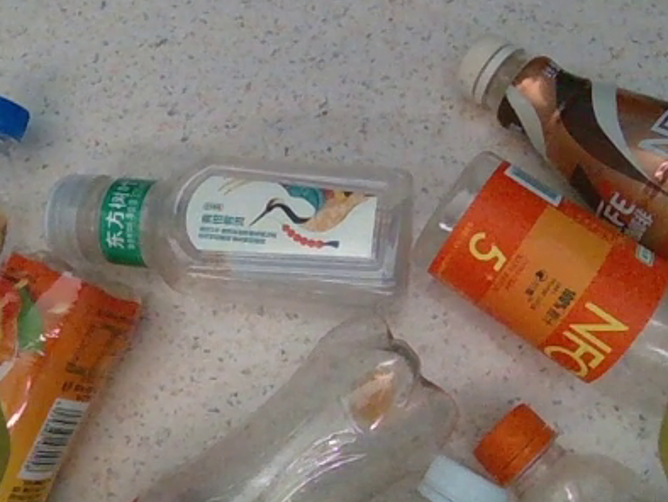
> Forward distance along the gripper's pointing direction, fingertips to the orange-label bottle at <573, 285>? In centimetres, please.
about 13.2 centimetres
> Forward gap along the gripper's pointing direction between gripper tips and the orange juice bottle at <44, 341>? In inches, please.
about 5.3 inches
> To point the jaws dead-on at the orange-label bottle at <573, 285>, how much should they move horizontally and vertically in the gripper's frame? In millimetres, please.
91 millimetres right, 74 millimetres down
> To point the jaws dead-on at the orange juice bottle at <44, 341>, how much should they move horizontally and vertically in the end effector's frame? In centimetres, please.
11.1 centimetres left, 10.4 centimetres down
